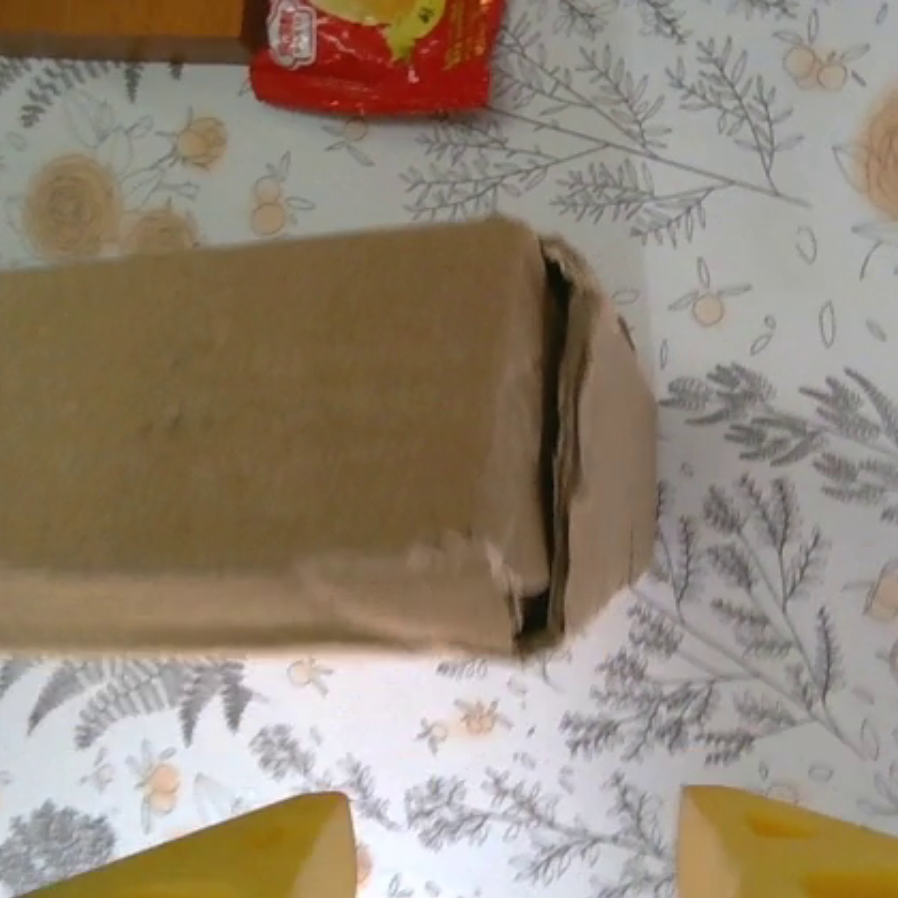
remaining stroke from the gripper tips to the red snack packet (centimeters):
23
jaw alignment to the red snack packet (centimeters):
left 5, up 9
wrist cam up-down from the gripper's centerline to the box at (x=375, y=439) (centimeters):
up 4
